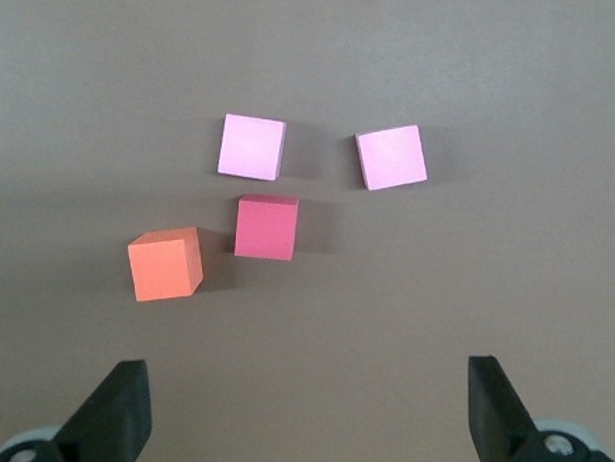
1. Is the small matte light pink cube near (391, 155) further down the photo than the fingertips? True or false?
False.
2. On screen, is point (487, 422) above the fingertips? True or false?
False.
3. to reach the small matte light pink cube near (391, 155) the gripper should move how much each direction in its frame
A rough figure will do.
Right by 6 cm, up by 3 cm, forward by 41 cm.
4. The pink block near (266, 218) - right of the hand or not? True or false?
False.
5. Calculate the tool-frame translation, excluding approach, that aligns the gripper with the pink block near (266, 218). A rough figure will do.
Left by 7 cm, down by 4 cm.
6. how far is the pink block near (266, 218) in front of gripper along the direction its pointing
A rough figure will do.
40 cm.
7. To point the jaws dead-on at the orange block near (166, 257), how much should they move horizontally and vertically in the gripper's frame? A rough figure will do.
Left by 17 cm, down by 8 cm.
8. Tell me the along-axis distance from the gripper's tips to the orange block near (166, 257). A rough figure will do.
40 cm.
